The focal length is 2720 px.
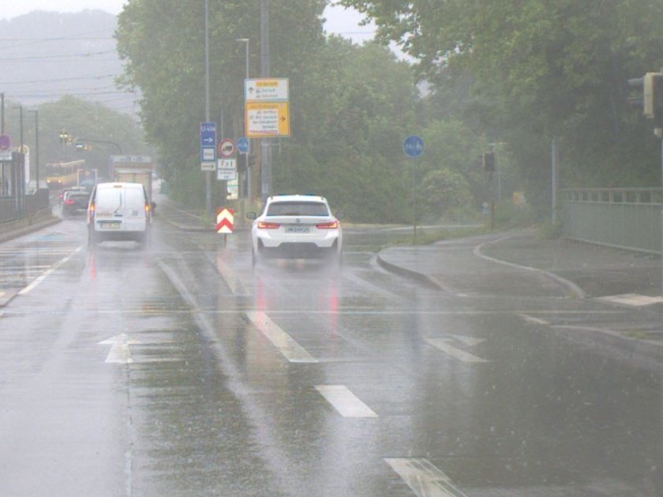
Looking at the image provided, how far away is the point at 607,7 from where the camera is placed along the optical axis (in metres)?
63.6

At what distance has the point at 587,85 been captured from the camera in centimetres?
6558

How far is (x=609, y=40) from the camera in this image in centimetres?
6399

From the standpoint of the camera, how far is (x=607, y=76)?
207ft

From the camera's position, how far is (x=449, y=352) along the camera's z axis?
7496 centimetres

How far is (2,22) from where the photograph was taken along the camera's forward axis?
37704 millimetres

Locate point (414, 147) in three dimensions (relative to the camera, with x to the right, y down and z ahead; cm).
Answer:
(226, -275, 7474)

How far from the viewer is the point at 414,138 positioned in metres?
75.1

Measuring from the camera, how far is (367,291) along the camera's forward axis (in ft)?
176

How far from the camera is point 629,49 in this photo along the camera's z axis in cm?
6534

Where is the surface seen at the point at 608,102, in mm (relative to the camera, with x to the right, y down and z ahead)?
(6565, -3458, 64829)

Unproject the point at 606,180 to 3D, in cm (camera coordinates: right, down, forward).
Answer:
(686, -169, 6841)
